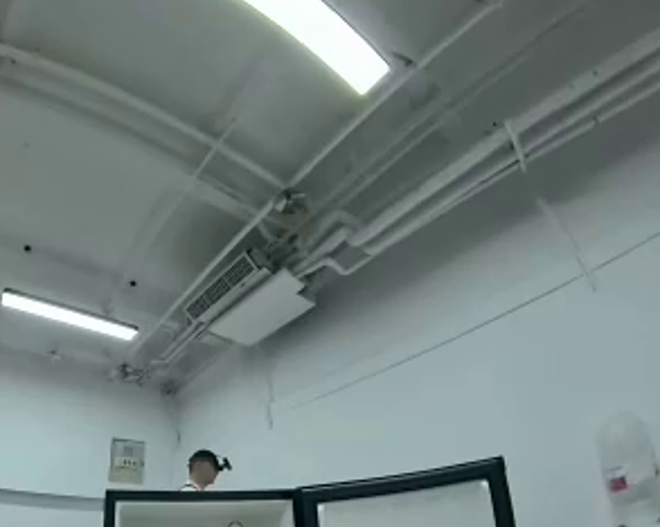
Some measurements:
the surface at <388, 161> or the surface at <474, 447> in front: The surface at <474, 447>
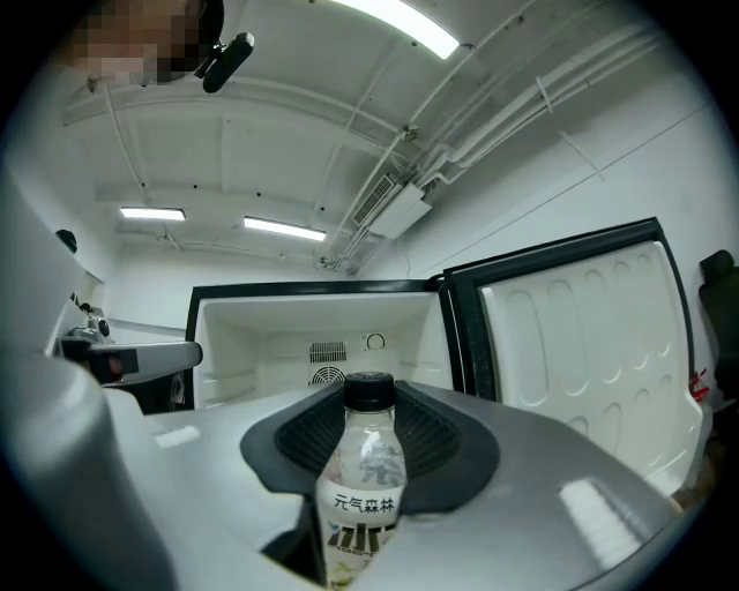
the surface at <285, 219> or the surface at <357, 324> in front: The surface at <357, 324>
